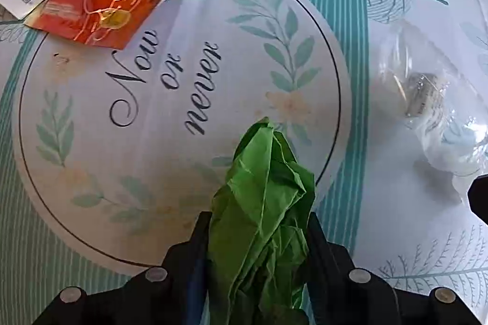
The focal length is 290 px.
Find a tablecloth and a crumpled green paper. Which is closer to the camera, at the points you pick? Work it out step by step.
Tablecloth: at (19, 230), depth ≈ 11.9 cm
Crumpled green paper: at (262, 249), depth ≈ 8.5 cm
Comparison: 8.5 < 11.9
Closer: crumpled green paper
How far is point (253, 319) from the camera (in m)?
0.087
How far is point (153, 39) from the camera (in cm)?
14.8
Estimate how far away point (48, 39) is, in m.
0.143
